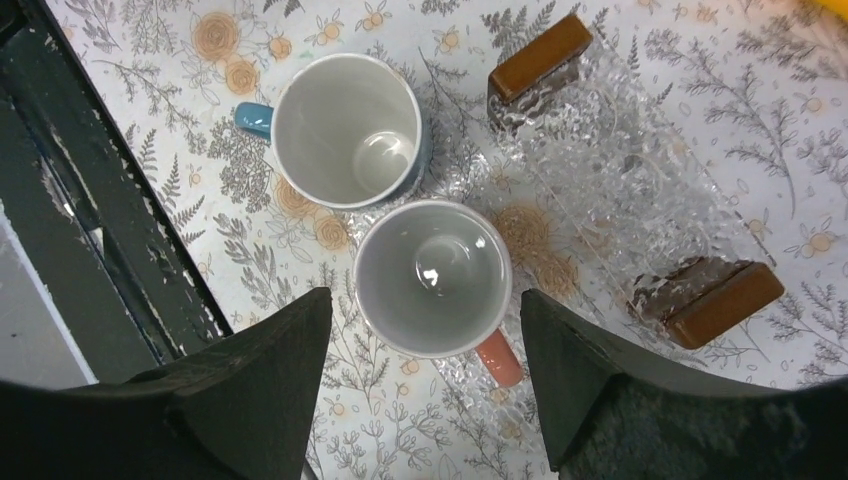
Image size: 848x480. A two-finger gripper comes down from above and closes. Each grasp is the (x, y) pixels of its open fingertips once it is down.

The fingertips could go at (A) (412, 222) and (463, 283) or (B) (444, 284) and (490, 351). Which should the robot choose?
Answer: B

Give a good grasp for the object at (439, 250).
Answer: [[476, 194], [487, 348]]

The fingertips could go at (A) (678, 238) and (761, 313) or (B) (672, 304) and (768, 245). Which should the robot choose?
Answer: A

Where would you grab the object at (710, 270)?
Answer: [[659, 241], [753, 328]]

